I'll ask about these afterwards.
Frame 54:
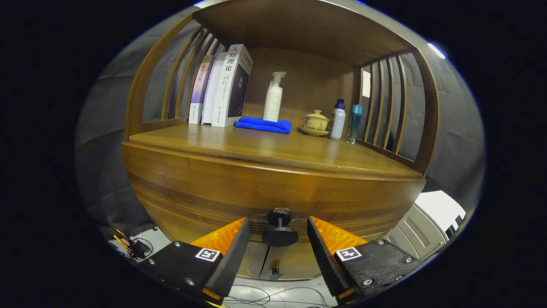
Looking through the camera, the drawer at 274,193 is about 14.0 cm away.
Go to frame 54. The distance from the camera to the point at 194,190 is 14.3 cm.
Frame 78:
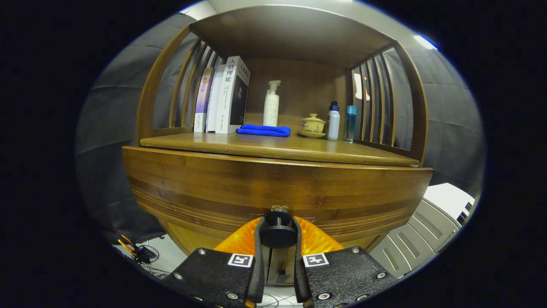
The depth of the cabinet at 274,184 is 14.5 cm.
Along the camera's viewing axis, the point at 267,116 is 39.9 cm out.
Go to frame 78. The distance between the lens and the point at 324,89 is 46.5 cm.
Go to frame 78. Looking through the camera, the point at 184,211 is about 15.6 cm away.
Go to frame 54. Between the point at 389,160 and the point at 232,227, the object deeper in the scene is the point at 389,160.
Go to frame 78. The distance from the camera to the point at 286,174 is 14.2 cm.
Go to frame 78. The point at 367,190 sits 14.3 cm from the camera.
